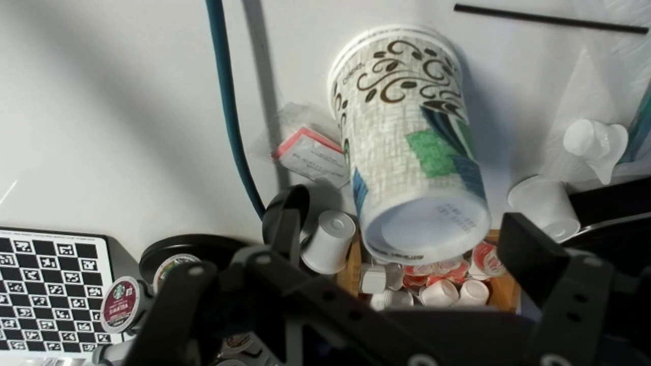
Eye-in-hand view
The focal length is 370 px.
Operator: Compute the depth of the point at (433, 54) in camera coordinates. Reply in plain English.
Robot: I'd say 0.219 m.
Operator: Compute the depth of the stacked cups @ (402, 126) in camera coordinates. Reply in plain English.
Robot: I'd say 0.180 m.
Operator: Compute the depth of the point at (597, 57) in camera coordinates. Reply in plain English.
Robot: I'd say 0.243 m.
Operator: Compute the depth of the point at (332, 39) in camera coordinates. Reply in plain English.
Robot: I'd say 0.233 m.
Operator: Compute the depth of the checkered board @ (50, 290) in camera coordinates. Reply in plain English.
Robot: I'd say 0.416 m.
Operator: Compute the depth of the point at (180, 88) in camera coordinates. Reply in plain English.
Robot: I'd say 0.259 m.
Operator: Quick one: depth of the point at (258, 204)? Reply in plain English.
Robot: About 0.314 m.
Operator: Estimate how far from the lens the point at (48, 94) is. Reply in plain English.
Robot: Roughly 0.263 m from the viewpoint.
